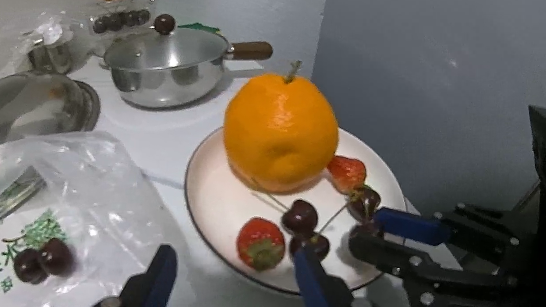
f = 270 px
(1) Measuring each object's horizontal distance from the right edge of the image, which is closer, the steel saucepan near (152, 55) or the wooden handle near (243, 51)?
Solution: the wooden handle
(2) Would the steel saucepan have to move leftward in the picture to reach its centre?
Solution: no
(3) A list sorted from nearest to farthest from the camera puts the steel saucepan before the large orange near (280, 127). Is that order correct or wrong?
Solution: wrong
